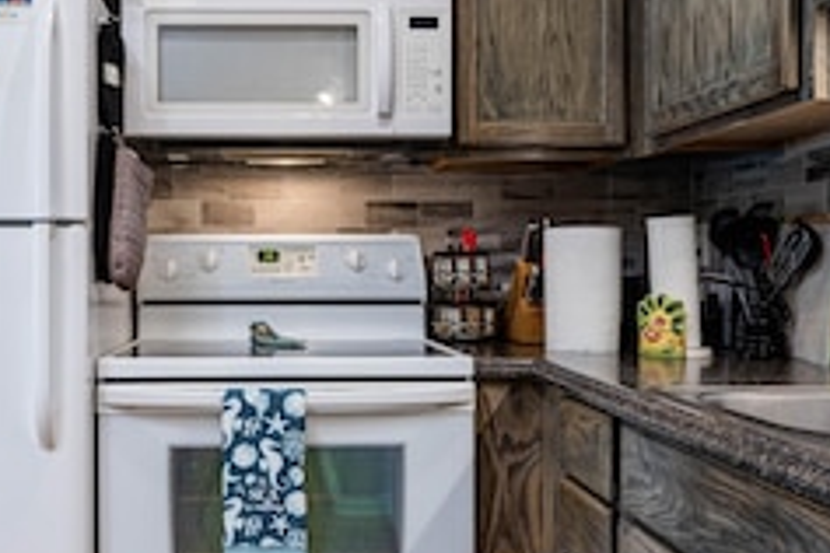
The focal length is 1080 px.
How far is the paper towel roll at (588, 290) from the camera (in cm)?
244.1
